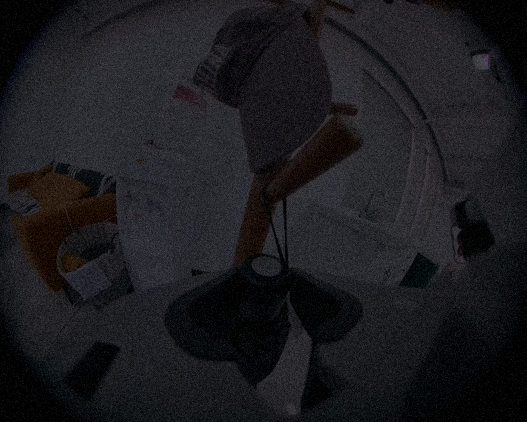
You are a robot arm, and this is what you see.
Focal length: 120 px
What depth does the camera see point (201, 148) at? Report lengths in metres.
0.615 metres

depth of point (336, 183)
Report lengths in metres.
0.821 metres

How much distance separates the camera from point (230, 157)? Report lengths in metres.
0.660 metres

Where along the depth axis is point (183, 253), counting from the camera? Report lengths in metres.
0.579 metres

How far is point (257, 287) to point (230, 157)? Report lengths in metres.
0.694 metres

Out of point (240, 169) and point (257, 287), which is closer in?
point (257, 287)

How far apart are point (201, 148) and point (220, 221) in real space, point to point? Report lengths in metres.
0.440 metres

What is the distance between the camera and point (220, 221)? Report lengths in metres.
0.741 metres

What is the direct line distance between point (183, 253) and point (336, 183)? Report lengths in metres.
1.085 metres

